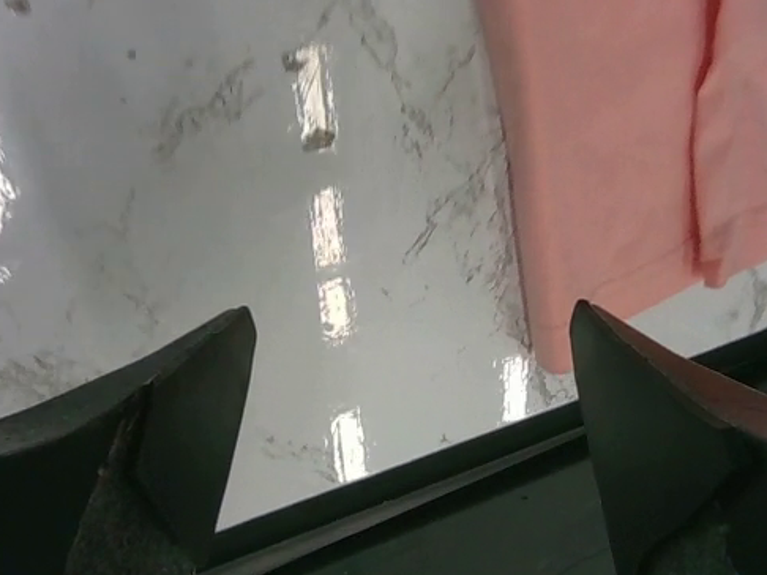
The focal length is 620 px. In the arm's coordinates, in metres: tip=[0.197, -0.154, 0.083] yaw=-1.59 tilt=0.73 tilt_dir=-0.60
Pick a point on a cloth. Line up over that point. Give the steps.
Cloth: pixel (671, 10)
Spot straight below the gripper: (319, 249)
Error right in the image ≈ 0.147 m
Error up in the image ≈ 0.080 m
Image right, in the arm's axes = (cos(yaw), sin(yaw)) = (cos(-1.59), sin(-1.59)) = (-0.019, -1.000)
Image up, in the arm's axes = (-sin(yaw), cos(yaw)) = (1.000, -0.019)
Move = error right * image right + error up * image up = 0.147 * (-0.019, -1.000) + 0.080 * (1.000, -0.019) = (0.077, -0.149) m
New position = tip + move = (0.197, -0.154) + (0.077, -0.149) = (0.274, -0.303) m
Length of the move = sqrt(0.077^2 + (-0.149)^2) = 0.168 m
Lined up before moving (within 0.02 m)? 0.168 >= 0.02, so no
